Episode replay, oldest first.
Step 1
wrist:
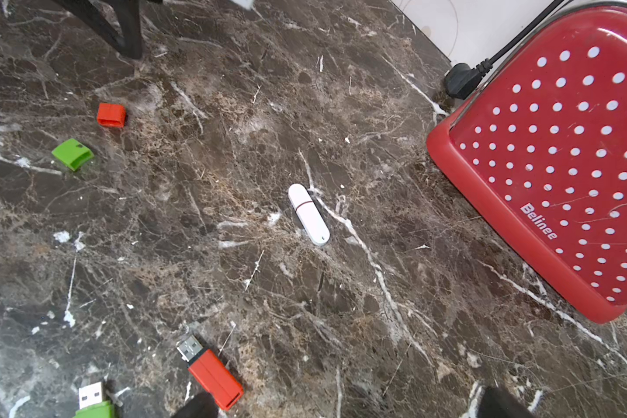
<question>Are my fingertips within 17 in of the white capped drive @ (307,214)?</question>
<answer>Yes</answer>
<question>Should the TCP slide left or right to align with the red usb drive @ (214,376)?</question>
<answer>Left</answer>
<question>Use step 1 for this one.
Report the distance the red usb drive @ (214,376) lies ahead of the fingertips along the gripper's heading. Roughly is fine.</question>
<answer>3 in</answer>
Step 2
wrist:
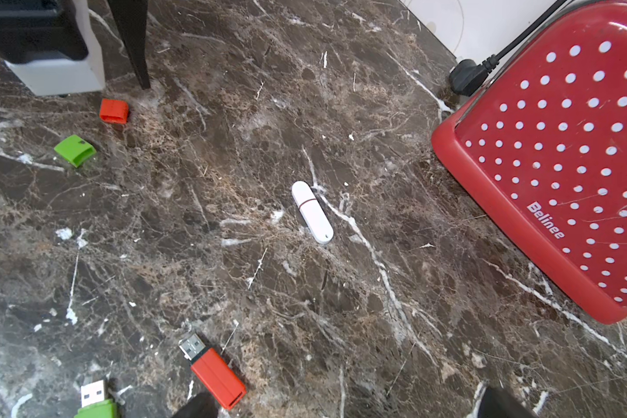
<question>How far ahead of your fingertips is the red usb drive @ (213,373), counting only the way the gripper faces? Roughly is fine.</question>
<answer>3 in</answer>
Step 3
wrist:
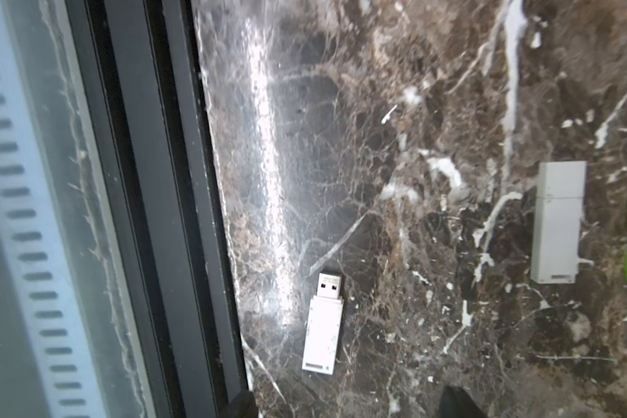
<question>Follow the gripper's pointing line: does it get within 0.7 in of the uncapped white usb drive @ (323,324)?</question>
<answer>No</answer>
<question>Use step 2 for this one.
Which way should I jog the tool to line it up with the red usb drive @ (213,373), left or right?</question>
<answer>Left</answer>
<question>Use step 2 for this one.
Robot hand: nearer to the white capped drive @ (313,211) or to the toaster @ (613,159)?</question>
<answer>The white capped drive</answer>
